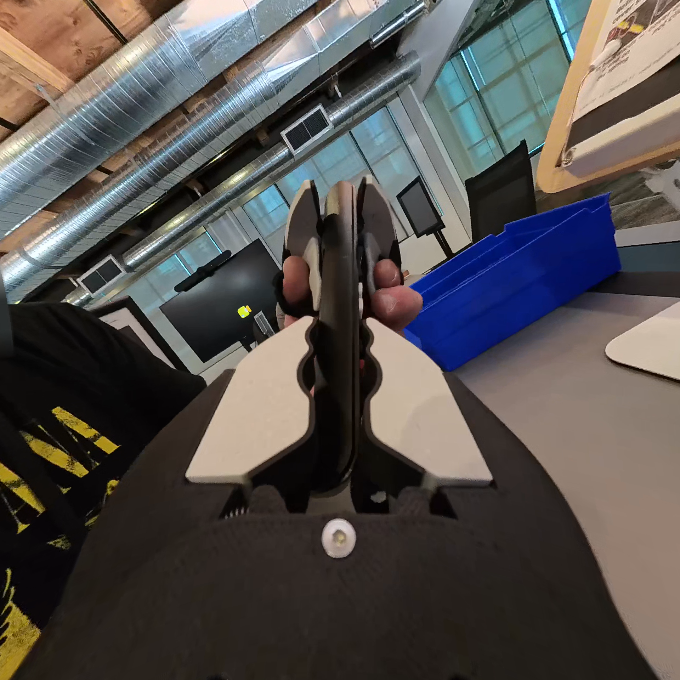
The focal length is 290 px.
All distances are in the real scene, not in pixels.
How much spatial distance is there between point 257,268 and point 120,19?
2262mm

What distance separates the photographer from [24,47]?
1982mm

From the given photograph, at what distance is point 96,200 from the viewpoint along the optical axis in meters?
2.86

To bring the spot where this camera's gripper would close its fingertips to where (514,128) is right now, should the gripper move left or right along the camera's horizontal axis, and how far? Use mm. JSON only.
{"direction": "right", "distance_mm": 2808}

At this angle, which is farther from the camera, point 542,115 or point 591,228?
point 542,115

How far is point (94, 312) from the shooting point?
0.71 metres

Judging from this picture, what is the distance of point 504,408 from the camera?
287mm

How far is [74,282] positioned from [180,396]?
18.095 feet

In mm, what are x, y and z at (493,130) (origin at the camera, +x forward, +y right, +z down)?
(4606, 2479, -3376)

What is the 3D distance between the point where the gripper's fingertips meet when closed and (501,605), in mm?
115

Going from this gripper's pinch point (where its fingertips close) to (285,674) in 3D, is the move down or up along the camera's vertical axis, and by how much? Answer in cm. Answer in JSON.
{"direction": "down", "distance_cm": 5.1}

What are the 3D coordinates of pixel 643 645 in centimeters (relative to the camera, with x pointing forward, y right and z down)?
(12.3, 13.0, 13.1)

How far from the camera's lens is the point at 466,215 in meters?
4.79

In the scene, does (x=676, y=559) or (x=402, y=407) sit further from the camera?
(x=676, y=559)

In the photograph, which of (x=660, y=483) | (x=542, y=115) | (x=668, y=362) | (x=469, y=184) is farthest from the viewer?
(x=542, y=115)

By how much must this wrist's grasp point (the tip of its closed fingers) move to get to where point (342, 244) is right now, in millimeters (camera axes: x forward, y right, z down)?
(2, 1, -40)

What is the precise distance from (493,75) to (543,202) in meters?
2.33

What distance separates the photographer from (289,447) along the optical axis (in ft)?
0.23

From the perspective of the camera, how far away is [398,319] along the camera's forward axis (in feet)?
0.64

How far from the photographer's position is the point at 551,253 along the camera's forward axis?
1.185 feet

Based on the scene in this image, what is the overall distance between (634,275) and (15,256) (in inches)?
180.55

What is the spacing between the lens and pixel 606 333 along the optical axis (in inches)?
11.69

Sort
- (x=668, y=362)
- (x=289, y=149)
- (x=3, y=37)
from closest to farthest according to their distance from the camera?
1. (x=668, y=362)
2. (x=3, y=37)
3. (x=289, y=149)

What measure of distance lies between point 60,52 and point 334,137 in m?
3.44

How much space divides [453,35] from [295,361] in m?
4.85

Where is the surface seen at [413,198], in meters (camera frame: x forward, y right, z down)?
(1.779, 0.456, -0.882)

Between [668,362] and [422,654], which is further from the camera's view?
[668,362]
